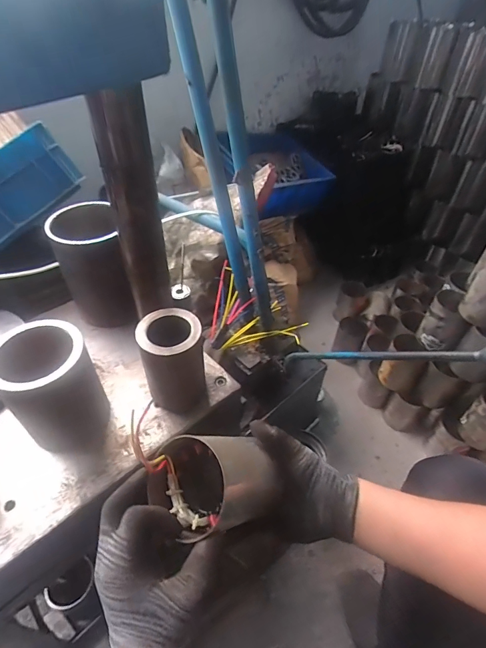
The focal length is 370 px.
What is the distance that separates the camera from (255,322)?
2.517 ft

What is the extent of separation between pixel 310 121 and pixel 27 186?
1128 millimetres

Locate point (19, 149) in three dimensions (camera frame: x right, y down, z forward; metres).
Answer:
(-0.388, -0.303, 0.644)

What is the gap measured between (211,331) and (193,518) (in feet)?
1.492

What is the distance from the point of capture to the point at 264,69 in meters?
1.265

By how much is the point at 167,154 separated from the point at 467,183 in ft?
3.350

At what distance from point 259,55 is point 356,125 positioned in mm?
461

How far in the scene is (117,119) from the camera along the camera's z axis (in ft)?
1.381

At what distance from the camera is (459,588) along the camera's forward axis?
0.368 metres

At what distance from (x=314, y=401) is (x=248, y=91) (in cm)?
106.5

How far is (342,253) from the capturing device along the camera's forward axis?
1.353 metres

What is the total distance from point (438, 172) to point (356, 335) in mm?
703

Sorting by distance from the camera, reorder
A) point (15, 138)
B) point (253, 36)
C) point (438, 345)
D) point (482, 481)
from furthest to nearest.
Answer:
point (253, 36), point (438, 345), point (15, 138), point (482, 481)

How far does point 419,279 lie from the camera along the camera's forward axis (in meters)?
1.359

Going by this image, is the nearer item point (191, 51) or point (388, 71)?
point (191, 51)

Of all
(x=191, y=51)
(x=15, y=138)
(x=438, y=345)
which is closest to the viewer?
(x=191, y=51)

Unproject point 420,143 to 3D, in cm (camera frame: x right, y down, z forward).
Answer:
(64.6, -65.8, 135.2)

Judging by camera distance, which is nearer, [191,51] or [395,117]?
[191,51]

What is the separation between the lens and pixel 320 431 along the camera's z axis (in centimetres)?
104.4

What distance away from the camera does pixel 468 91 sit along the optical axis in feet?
3.908

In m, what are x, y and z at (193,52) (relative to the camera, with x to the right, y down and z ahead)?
(-0.068, -0.372, 0.509)

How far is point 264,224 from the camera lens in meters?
1.198

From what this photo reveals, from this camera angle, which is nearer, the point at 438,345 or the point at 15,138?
the point at 15,138
